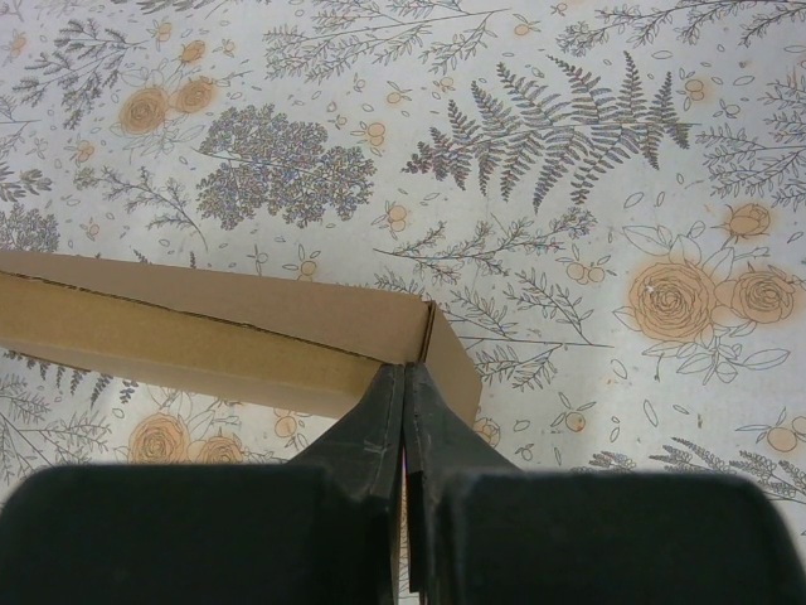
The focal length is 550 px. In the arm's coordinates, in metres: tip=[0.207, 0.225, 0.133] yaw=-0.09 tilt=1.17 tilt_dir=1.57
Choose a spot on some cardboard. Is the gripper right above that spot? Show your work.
Cardboard: pixel (267, 340)
Going straight down, the gripper lands at: (469, 418)
Offset right in the image ~ -0.041 m
Offset up in the image ~ 0.012 m
Image right, in the arm's axes = (cos(yaw), sin(yaw)) = (cos(-0.09), sin(-0.09)) = (0.996, -0.090)
Image up, in the arm's axes = (-sin(yaw), cos(yaw)) = (0.090, 0.996)
Move = offset right * image right + offset up * image up = -0.041 * (0.996, -0.090) + 0.012 * (0.090, 0.996) = (-0.040, 0.016) m
New position = tip + move = (0.207, 0.225) + (-0.040, 0.016) = (0.167, 0.241) m
Length of the move = sqrt((-0.040)**2 + 0.016**2) = 0.043 m
Lined up (within 0.02 m)? 0.043 >= 0.02, so no
